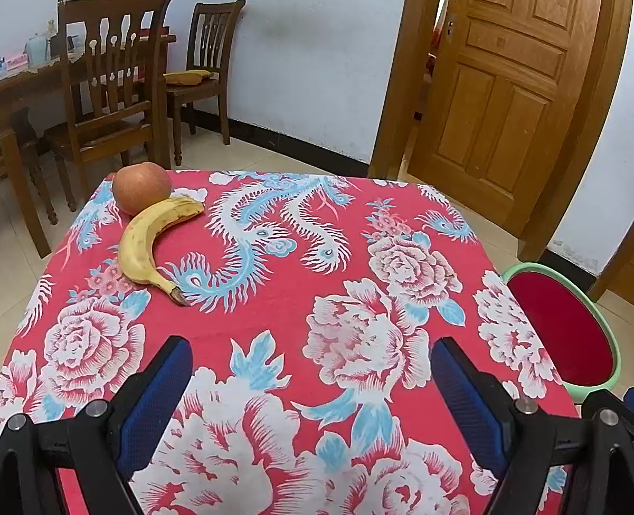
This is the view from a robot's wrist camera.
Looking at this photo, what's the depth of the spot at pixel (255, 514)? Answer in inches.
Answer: Looking through the camera, the spot at pixel (255, 514) is about 6.4 inches away.
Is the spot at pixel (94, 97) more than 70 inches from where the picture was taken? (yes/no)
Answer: no
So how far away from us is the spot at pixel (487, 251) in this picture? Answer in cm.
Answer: From the viewpoint of this photo, the spot at pixel (487, 251) is 139.9 centimeters away.
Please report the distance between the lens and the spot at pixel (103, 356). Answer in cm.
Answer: The distance from the camera to the spot at pixel (103, 356) is 22.8 centimeters.
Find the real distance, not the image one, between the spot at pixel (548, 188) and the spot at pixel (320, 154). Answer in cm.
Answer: Taking depth into account, the spot at pixel (548, 188) and the spot at pixel (320, 154) are 122.4 centimeters apart.
